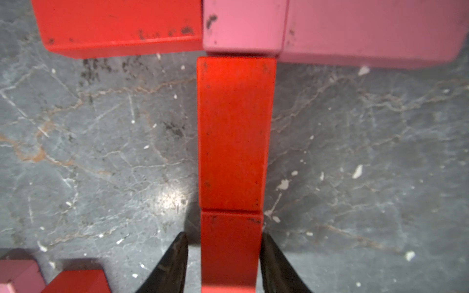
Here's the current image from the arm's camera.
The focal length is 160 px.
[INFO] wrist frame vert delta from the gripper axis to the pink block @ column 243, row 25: Up: 9.8 cm
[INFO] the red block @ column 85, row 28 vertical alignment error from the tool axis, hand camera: Up: 9.7 cm
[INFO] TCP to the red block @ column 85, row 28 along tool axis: 0.9 cm
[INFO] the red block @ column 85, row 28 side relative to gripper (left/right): Left
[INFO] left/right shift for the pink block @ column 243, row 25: Right: 0.5 cm
